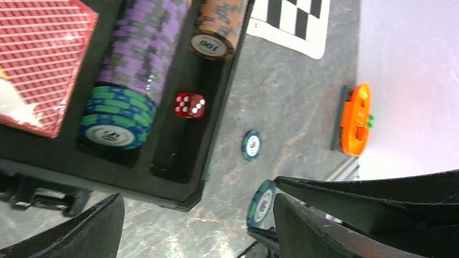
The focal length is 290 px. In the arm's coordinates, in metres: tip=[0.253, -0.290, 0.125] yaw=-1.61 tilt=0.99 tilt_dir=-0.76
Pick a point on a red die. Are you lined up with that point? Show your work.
Red die: pixel (190, 101)
Spot straight below the gripper: (142, 181)
Error right in the image ≈ 0.051 m
Error up in the image ≈ 0.049 m
Image right, in the arm's axes = (cos(yaw), sin(yaw)) = (cos(-1.61), sin(-1.61)) = (-0.039, -0.999)
Image up, in the arm's axes = (-sin(yaw), cos(yaw)) = (0.999, -0.039)
Move = error right × image right + error up × image up = 0.051 × (-0.039, -0.999) + 0.049 × (0.999, -0.039) = (0.047, -0.053) m
New position = tip + move = (0.253, -0.290) + (0.047, -0.053) = (0.300, -0.343) m
Distance to move = √(0.047² + (-0.053)²) = 0.071 m
Lined up (within 0.02 m)? 0.071 ≥ 0.02, so no
